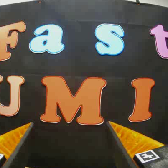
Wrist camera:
Check: point 41,65 nearer than 200 centimetres to camera? Answer yes or no.

yes

Calculate the distance from point 77,102 to point 136,50. Use centimeters. Say it as you would aloud.

forty-eight centimetres

Tell me how far into the scene point 43,131 sits, measured from the camera. Use centimeters. Say it as you would aloud.

seventy-four centimetres

distance from camera to point 62,84 (centimeters)? Say it as you would aloud.

seventy-four centimetres

Tell me the distance from the camera to point 77,102. Use centimeters. Say it as you would aloud.

seventy-four centimetres

Using depth, how far is point 43,131 from point 151,92 (centimeters)? Say it as you would aloud.

sixty-eight centimetres

Is the separation between point 162,17 and the camera under 40 centimetres? Answer yes or no.

no

